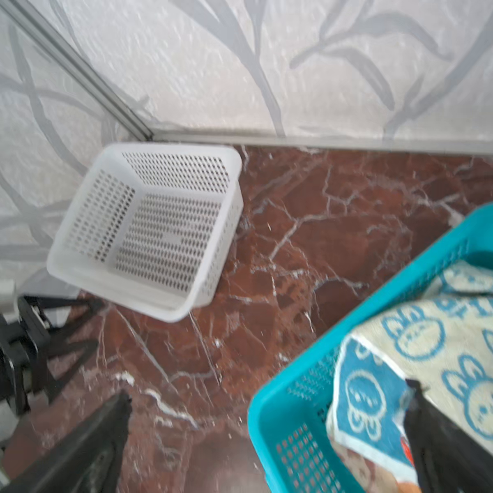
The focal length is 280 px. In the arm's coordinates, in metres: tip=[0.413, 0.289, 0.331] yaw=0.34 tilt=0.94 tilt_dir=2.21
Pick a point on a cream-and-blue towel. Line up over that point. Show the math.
Cream-and-blue towel: pixel (480, 339)
Where the gripper would land: (347, 387)
Gap right in the image ≈ 0.132 m
Gap up in the image ≈ 0.039 m
Image right, in the arm's axes = (cos(yaw), sin(yaw)) = (cos(0.34), sin(0.34)) = (0.943, 0.333)
Image up, in the arm's axes = (-sin(yaw), cos(yaw)) = (-0.333, 0.943)
Move = gap right * image right + gap up * image up = 0.132 * (0.943, 0.333) + 0.039 * (-0.333, 0.943) = (0.111, 0.081) m
Target = tip + move = (0.413, 0.289) + (0.111, 0.081) = (0.524, 0.370) m
Distance to move = sqrt(0.111^2 + 0.081^2) = 0.137 m
Lined up before the move (within 0.02 m)? 0.137 >= 0.02, so no
